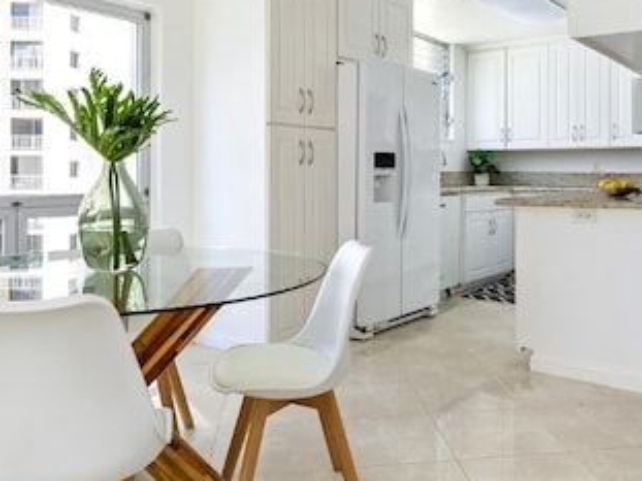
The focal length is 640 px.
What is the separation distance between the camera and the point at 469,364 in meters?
3.53

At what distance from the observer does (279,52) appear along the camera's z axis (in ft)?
12.2

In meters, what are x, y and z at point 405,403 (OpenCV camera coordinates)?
(0.40, 0.75, 2.97)

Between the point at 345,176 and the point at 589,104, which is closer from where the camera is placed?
the point at 345,176

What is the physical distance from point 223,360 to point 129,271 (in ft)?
1.39

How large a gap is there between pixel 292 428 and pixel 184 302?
1.29 metres

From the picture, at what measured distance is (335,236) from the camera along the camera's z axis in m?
4.15

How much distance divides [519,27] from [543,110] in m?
0.95

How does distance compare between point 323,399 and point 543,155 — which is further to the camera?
point 543,155

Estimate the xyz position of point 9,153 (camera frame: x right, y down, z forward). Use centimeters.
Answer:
(-158, -45, 349)

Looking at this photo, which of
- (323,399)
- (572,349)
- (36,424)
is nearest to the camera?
(36,424)

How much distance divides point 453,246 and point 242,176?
2.33 meters

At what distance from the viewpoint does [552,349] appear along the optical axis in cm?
332

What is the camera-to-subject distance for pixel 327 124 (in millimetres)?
4069

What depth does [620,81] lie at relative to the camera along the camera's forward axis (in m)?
5.65

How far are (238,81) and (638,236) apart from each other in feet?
7.82

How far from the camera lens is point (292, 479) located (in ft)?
7.47

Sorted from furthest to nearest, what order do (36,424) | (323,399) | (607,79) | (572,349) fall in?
(607,79) → (572,349) → (323,399) → (36,424)

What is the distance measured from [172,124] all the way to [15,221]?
3.35ft

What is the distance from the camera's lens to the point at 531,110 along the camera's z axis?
626 cm

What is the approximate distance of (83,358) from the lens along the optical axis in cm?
133

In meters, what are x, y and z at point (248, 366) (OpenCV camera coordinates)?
(-0.22, 0.39, 2.08)

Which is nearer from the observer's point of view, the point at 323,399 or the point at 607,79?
the point at 323,399
